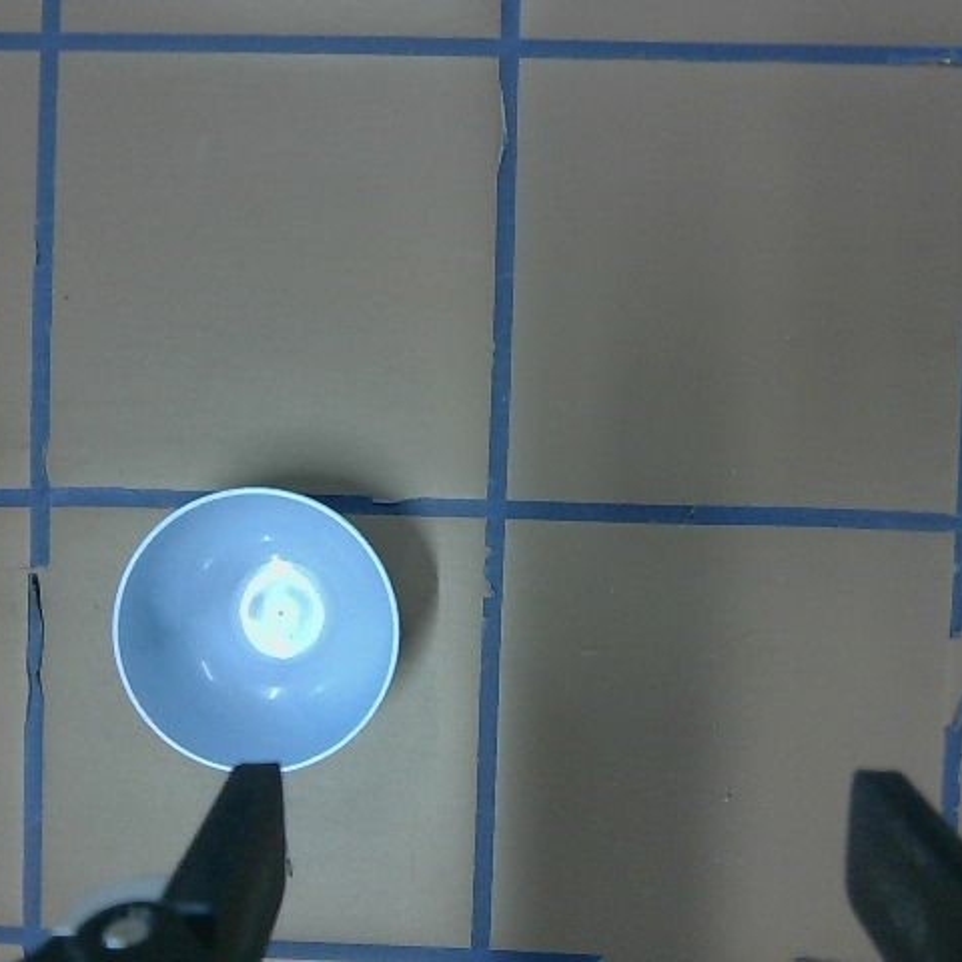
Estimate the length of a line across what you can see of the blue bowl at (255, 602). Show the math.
Physical size ≈ 13.6 cm
Edges: (112, 624), (397, 633)
Apparent size = sqrt((397 - 112)^2 + (633 - 624)^2) = 285 px
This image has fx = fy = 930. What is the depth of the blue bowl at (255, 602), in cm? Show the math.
Distance from the camera = focal length * physical size / apparent size = 930 * 13.6 / 285 = 44.4 cm
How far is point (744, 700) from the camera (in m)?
0.484
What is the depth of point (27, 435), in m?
0.495
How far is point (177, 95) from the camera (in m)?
0.484
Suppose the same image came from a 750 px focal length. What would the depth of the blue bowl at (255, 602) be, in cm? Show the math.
Distance from the camera = focal length * physical size / apparent size = 750 * 13.6 / 285 = 35.8 cm
